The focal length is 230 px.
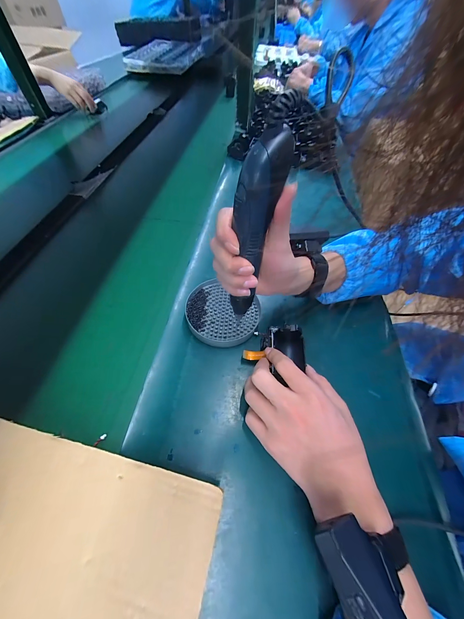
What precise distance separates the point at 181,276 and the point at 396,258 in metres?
0.338

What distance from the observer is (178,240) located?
0.475 metres

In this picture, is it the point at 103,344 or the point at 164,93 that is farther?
the point at 164,93

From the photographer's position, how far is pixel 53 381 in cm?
31.0

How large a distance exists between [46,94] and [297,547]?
52.74 inches

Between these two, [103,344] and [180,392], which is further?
[103,344]

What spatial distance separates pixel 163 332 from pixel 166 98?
1.232 metres

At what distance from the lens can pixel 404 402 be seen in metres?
0.317

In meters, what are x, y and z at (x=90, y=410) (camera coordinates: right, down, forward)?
(-0.175, 0.125, 0.289)

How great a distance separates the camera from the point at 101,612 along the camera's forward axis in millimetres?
165

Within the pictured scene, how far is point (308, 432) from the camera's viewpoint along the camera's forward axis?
223 mm

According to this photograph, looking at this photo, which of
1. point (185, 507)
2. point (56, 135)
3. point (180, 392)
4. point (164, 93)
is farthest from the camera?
point (164, 93)

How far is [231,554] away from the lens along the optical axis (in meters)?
0.222

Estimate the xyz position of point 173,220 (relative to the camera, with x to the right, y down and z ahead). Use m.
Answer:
(-0.131, -0.199, 0.520)

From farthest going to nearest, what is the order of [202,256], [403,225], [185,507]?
[202,256] > [403,225] > [185,507]

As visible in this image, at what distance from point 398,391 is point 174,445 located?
1.005 ft

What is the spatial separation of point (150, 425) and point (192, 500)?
102mm

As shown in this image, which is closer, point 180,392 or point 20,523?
point 20,523

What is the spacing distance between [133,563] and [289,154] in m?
0.345

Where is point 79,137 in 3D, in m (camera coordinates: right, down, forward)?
(-0.565, -0.637, 0.860)

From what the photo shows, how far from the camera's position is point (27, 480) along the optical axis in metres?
0.208

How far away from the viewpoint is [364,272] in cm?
32.9

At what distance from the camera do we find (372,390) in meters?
0.318
